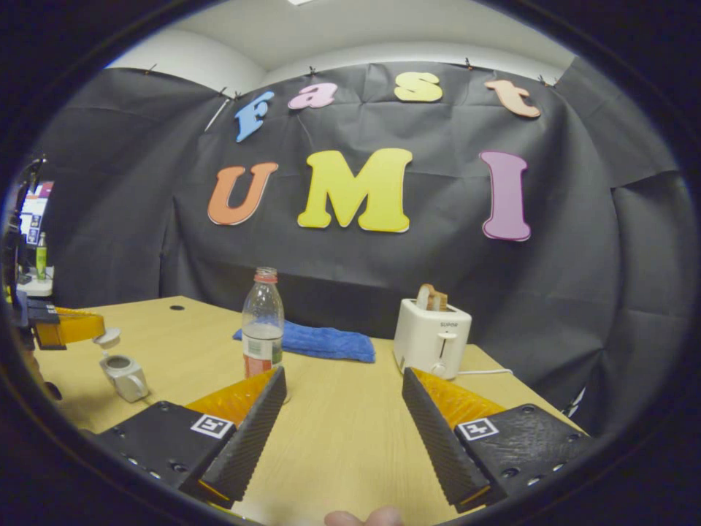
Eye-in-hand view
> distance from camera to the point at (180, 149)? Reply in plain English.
Approximately 84.2 cm.
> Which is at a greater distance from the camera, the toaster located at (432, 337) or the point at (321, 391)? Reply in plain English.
The toaster located at (432, 337) lies farther out.
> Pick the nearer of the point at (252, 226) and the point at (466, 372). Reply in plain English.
It looks like the point at (466, 372) is nearer.
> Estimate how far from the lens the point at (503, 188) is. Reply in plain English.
Depth: 58.4 cm.
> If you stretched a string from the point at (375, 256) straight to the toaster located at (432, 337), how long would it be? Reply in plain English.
~35.1 cm
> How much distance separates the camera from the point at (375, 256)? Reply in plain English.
I'd say 68.9 cm.
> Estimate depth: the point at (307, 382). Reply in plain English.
The depth is 35.4 cm.
